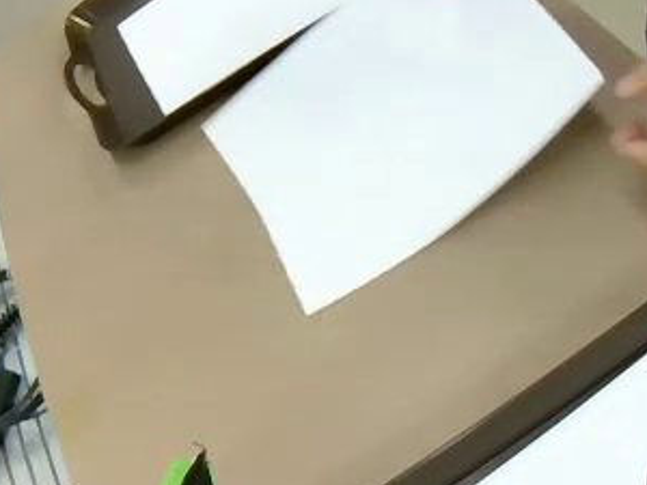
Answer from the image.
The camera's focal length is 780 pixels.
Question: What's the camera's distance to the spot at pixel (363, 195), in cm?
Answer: approximately 64.5 centimetres

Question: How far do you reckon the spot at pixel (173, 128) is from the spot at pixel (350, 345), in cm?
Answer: approximately 31.9 centimetres

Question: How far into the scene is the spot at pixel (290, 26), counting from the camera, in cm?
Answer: approximately 77.6 centimetres

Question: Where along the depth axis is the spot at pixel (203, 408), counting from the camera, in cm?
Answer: approximately 60.2 centimetres

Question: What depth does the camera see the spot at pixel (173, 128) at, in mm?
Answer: approximately 771 millimetres

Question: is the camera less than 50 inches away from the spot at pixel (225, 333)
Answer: yes

